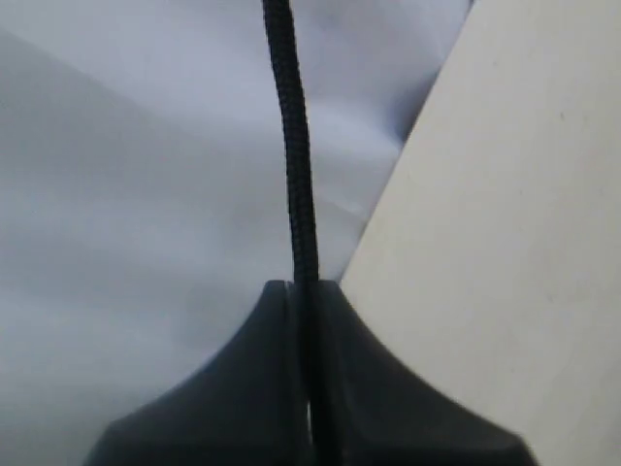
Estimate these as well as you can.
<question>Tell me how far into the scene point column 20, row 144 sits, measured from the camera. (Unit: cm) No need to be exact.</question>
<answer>25 centimetres</answer>
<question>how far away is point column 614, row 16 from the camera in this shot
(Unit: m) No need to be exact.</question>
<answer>0.29 metres</answer>
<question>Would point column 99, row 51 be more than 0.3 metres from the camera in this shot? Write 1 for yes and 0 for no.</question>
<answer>0</answer>
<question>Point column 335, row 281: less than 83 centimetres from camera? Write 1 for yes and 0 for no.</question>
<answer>1</answer>
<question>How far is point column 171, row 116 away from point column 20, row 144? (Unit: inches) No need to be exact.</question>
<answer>3 inches</answer>
